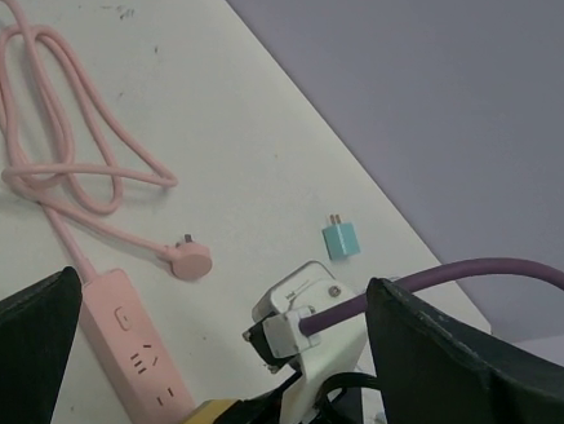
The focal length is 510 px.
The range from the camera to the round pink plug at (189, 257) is 45.5 centimetres.
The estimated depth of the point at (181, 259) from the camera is 45.3 centimetres.
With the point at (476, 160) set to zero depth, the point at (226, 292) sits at -24.2 centimetres.
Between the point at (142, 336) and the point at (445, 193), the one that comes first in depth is the point at (142, 336).
